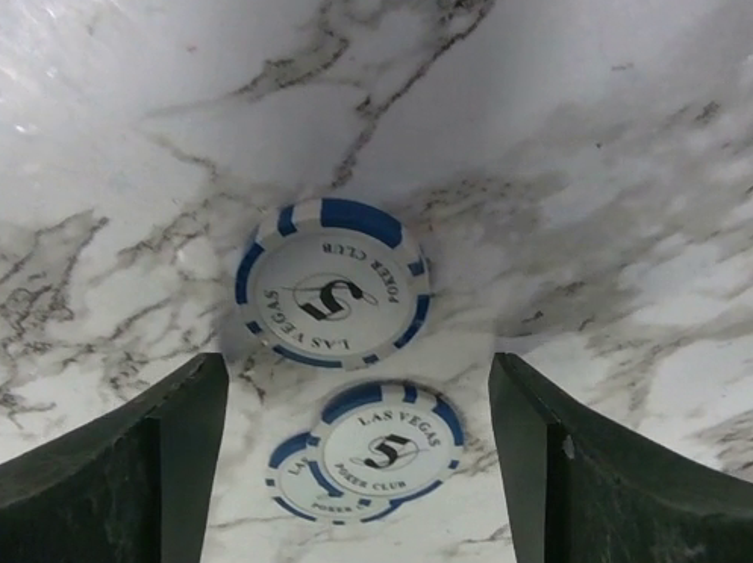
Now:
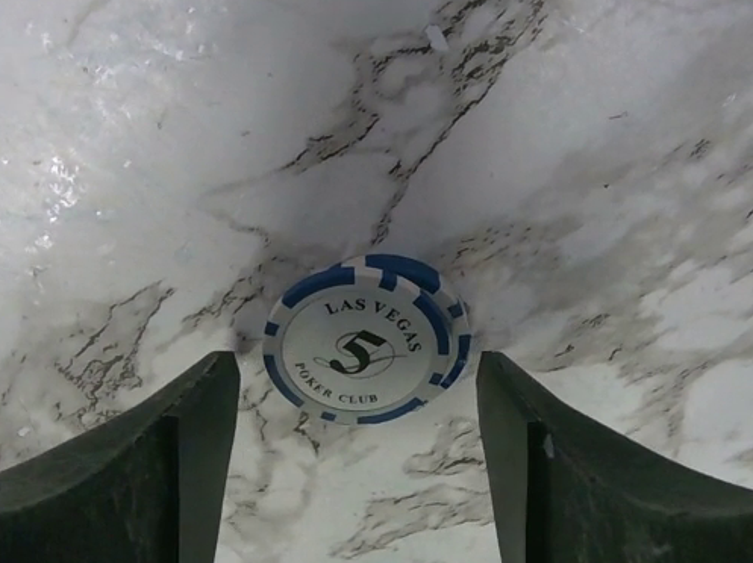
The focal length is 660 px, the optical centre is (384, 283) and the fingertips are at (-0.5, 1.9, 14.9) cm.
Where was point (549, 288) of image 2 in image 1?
[523, 250]
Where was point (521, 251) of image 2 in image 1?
[498, 209]
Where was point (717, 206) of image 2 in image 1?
[716, 178]
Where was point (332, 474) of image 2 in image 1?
[277, 423]
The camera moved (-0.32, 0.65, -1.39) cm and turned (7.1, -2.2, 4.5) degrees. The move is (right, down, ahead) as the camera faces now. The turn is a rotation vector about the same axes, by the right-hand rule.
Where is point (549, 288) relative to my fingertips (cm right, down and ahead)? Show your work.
Same point in image 1: (523, 250)
Lens distortion: small
Corrected for the turn = (523, 250) rotated by (-7.1, 2.2, -4.5) degrees = (550, 320)
Disparity in y = 320 - 288 = 32 px
Pixels from centre = 320 - 283 = 37 px
Depth = (focal length · move down - pixels from centre · move ahead) / disparity = (660 · 0.65 - 37 · (-1.39)) / 32 = (429 - (-51.43)) / 32 = 480.43 / 32 = 15.0 cm
Right of the camera = (x - centre x) · depth / focal length = (549 - 384) · 15.0 / 660 = 3.8 cm
Down from the camera = (y - centre y) · depth / focal length = (288 - 283) · 15.0 / 660 = 0.1 cm
From the fingertips = (right, down, depth) - fingertips = (3.8, 0.1, 15.0) - (-0.5, 1.9, 14.9) = (4.3, -1.8, 0.1) cm
Between the fingers? maybe
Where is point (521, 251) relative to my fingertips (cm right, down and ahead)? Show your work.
Same point in image 1: (498, 209)
Lens distortion: small
Corrected for the turn = (498, 209) rotated by (-7.1, 2.2, -4.5) degrees = (520, 281)
Disparity in y = 281 - 251 = 30 px
Pixels from centre = 281 - 283 = -2 px
Depth = (focal length · move down - pixels from centre · move ahead) / disparity = (660 · 0.65 - (-2) · (-1.39)) / 30 = (429 - 2.78) / 30 = 426.22 / 30 = 14.2 cm
Right of the camera = (x - centre x) · depth / focal length = (521 - 384) · 14.2 / 660 = 2.9 cm
Down from the camera = (y - centre y) · depth / focal length = (251 - 283) · 14.2 / 660 = -0.7 cm
From the fingertips = (right, down, depth) - fingertips = (2.9, -0.7, 14.2) - (-0.5, 1.9, 14.9) = (3.4, -2.6, -0.7) cm
Between the fingers? no
